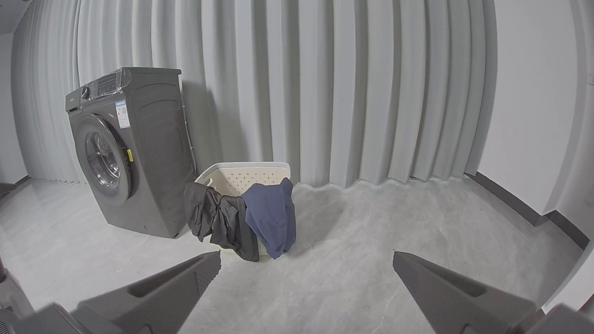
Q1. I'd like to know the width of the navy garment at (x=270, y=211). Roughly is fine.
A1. 16 cm or so.

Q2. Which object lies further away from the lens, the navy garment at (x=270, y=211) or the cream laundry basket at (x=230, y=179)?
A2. The cream laundry basket is further away.

